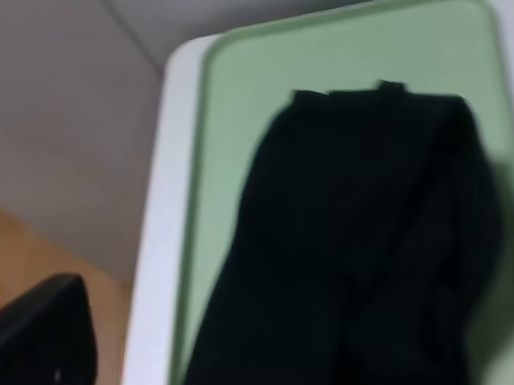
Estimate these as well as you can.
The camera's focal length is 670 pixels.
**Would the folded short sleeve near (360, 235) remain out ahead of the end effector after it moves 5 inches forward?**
yes

